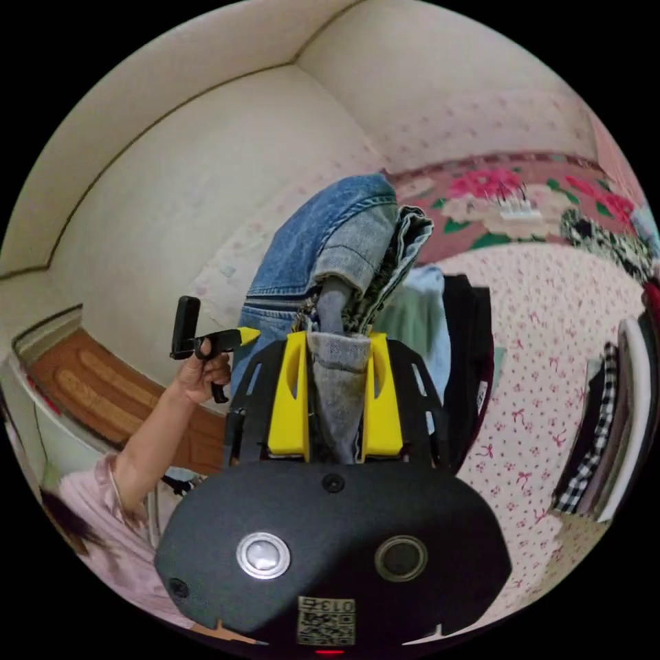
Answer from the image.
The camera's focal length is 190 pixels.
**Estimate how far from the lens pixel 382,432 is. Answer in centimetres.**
6.5cm

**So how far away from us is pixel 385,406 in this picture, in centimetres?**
7.3cm

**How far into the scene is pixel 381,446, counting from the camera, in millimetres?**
60mm

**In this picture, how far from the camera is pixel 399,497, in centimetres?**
4.1cm

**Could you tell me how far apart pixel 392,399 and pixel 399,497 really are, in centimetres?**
3.9cm

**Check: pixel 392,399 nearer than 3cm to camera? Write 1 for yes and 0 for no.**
0

